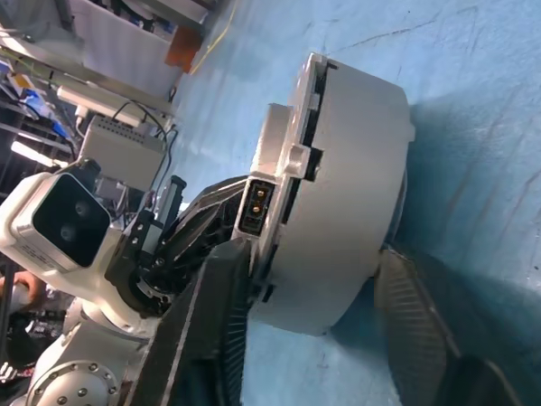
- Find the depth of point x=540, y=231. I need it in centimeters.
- Point x=540, y=231 sits about 8.0 centimeters away.
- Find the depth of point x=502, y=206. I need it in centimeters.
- Point x=502, y=206 sits about 9.0 centimeters away.
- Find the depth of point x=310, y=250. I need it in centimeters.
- Point x=310, y=250 sits about 8.9 centimeters away.
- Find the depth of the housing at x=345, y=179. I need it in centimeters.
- The housing at x=345, y=179 sits about 8.8 centimeters away.
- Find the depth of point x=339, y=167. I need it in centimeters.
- Point x=339, y=167 sits about 8.8 centimeters away.
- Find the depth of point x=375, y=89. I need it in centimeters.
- Point x=375, y=89 sits about 9.9 centimeters away.
